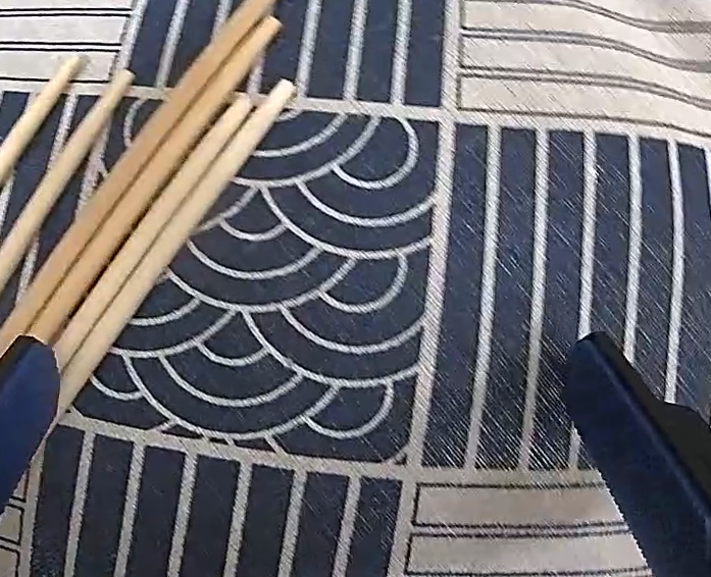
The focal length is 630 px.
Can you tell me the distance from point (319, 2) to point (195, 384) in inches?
3.51

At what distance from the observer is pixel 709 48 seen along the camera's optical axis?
0.436ft

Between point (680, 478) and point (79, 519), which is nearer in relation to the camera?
point (680, 478)

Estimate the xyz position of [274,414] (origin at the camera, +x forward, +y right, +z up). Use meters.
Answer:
(0.119, -0.015, -0.025)

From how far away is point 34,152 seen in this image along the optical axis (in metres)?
0.127

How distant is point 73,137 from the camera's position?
126 mm

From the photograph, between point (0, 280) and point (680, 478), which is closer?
point (680, 478)

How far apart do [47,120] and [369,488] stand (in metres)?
0.107

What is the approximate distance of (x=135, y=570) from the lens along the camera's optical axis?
0.372 ft

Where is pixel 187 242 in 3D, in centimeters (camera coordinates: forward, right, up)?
(12.4, -3.4, 0.9)

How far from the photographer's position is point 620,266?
0.124m

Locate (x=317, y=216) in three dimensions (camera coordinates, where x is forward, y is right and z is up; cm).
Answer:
(12.5, -0.8, 1.4)

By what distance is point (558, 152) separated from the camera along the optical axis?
5.05 inches

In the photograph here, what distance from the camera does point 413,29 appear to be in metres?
0.133

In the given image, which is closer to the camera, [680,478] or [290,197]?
[680,478]

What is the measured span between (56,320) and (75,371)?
0.011 m

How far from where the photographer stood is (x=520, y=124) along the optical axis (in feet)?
0.424

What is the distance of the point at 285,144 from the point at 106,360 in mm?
58

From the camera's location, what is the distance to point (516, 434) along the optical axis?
119 millimetres

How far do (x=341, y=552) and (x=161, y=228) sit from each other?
74 millimetres
